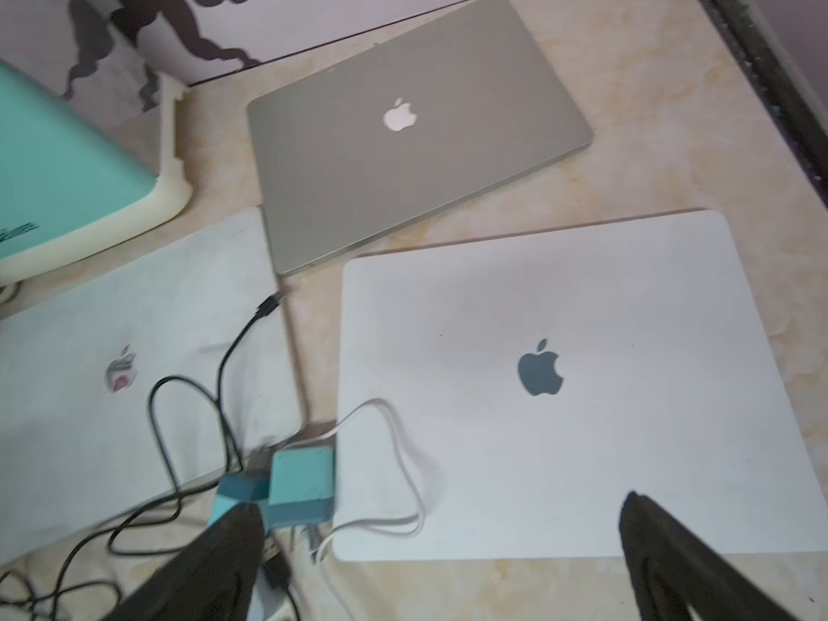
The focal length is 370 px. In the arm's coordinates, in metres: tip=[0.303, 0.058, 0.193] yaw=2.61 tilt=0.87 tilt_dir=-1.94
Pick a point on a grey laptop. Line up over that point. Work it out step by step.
Grey laptop: pixel (461, 78)
Going straight down, the gripper lands at: (489, 496)
Error right in the picture ≈ -0.011 m
Error up in the picture ≈ 0.354 m
Picture right, in the arm's axes = (cos(yaw), sin(yaw)) = (cos(2.61), sin(2.61)) = (-0.862, 0.507)
Picture up, in the arm's axes = (-sin(yaw), cos(yaw)) = (-0.507, -0.862)
Move = error right × picture right + error up × picture up = -0.011 × (-0.862, 0.507) + 0.354 × (-0.507, -0.862) = (-0.170, -0.311) m
New position = tip + move = (0.303, 0.058) + (-0.170, -0.311) = (0.133, -0.253) m
Length of the move = √((-0.170)² + (-0.311)²) = 0.354 m
Already lined up (within 0.02 m)? 0.354 ≥ 0.02, so no
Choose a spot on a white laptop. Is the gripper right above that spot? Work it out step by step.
White laptop: pixel (568, 359)
Going straight down, the gripper lands at: (489, 496)
Error right in the picture ≈ 0.061 m
Error up in the picture ≈ 0.085 m
Picture right, in the arm's axes = (cos(yaw), sin(yaw)) = (cos(2.61), sin(2.61)) = (-0.862, 0.507)
Picture up, in the arm's axes = (-sin(yaw), cos(yaw)) = (-0.507, -0.862)
Move = error right × picture right + error up × picture up = 0.061 × (-0.862, 0.507) + 0.085 × (-0.507, -0.862) = (-0.096, -0.042) m
New position = tip + move = (0.303, 0.058) + (-0.096, -0.042) = (0.207, 0.016) m
Length of the move = √((-0.096)² + (-0.042)²) = 0.105 m
Lined up (within 0.02 m)? 0.105 ≥ 0.02, so no
